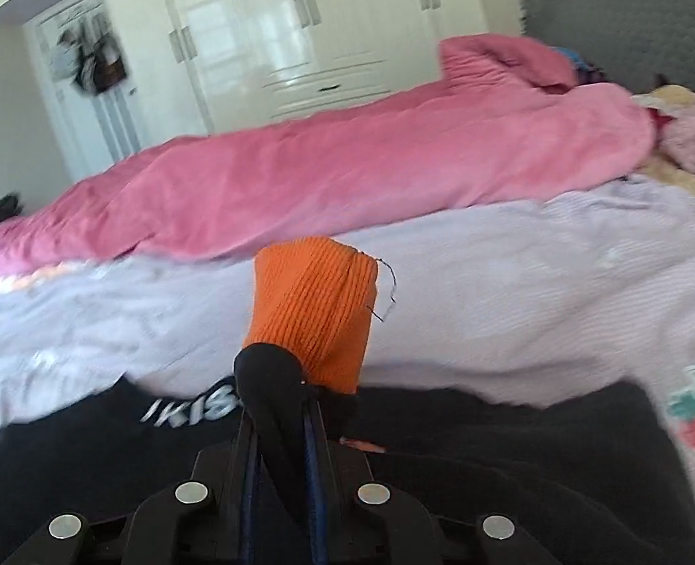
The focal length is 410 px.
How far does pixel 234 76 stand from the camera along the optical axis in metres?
2.31

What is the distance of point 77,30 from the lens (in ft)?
7.56

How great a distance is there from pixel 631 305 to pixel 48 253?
2.950 ft

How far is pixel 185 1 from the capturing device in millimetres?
1999

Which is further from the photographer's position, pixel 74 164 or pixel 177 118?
pixel 74 164

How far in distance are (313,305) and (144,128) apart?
3.40 metres

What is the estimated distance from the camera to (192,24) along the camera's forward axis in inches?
82.10

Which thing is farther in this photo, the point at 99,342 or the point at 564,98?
the point at 564,98

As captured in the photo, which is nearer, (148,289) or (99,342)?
(99,342)

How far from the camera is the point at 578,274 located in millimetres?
326

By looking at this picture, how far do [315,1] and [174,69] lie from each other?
1.00 m

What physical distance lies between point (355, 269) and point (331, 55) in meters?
2.64

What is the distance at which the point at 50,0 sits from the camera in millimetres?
2009

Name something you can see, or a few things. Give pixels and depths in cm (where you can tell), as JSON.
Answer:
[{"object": "pink duvet", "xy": [318, 188], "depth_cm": 43.7}, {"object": "grey headboard", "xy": [671, 22]}, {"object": "shirt", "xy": [484, 475]}]

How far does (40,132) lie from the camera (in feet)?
7.99

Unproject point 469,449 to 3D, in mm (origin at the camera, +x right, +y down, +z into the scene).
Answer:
(61, 78, 179)

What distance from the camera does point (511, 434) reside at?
181 millimetres

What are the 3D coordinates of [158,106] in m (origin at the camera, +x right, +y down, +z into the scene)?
(-1.187, -1.183, 2.297)
